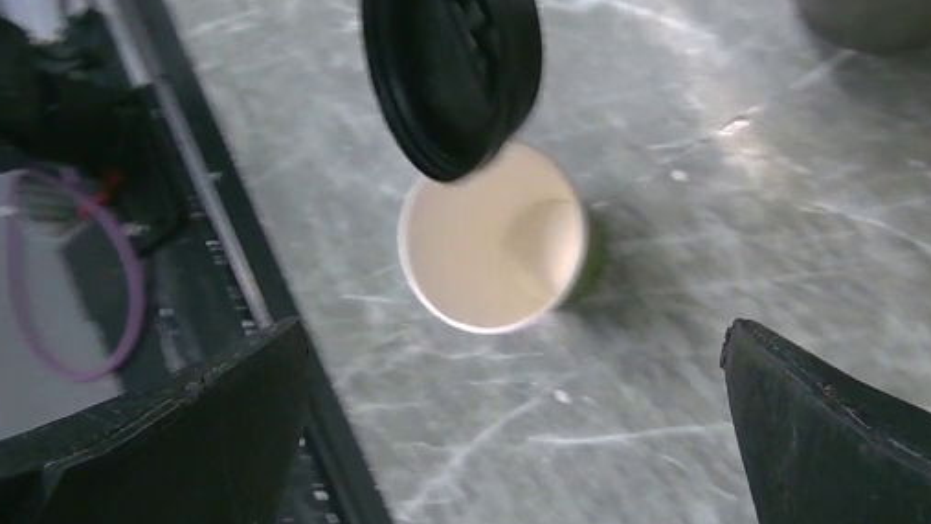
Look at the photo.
> From the fingertips, how far forward (along the gripper axis) is the lid near (448, 10)? (in meters) Digits only.
0.138
> Measured only along the gripper's pointing direction, how far away from the fingertips is the cup near (498, 241)? (in meters) Digits only.
0.199
